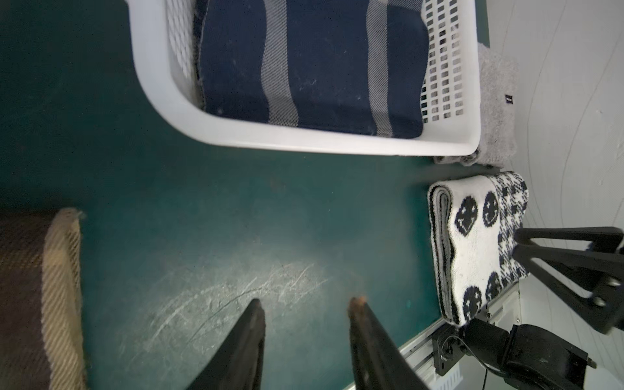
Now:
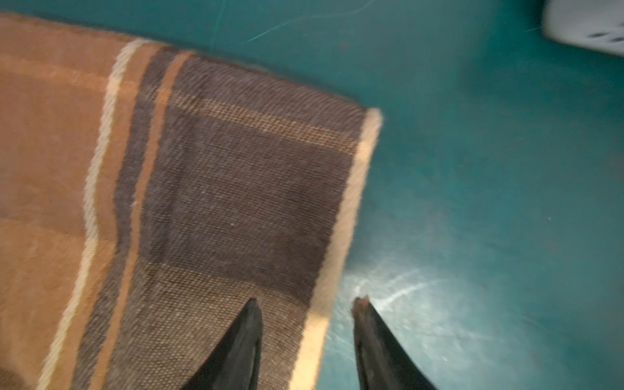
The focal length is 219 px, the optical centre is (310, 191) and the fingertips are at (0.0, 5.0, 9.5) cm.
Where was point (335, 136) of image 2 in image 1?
[11, 258]
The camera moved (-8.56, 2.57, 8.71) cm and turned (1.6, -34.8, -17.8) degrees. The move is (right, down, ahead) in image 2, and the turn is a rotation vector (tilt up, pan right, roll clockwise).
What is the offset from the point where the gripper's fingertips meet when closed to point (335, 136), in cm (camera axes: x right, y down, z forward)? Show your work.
In image 1: (11, 258)
Lens distortion: small
With the camera's turn undone = (11, 258) rotated by (-1.6, 34.8, 17.8) degrees = (230, 195)
Shift in x = 230 - 335 = -105 px
Pixels from centre = 230 - 310 = -80 px
Depth = (focal length * move right - pixels from centre * move ahead) / shift = (219 * (-8.56) - (-80) * 8.71) / (-105) = (-1874.64 - (-696.8)) / (-105) = -1177.84 / (-105) = 11.2 cm
Right of the camera: about 1.3 cm
Down from the camera: about -2.6 cm
From the fingertips = (right, down, depth) - fingertips = (1.3, -2.6, 11.2) - (0.0, 5.0, 9.5) = (1.3, -7.6, 1.7) cm
Between the fingers? no
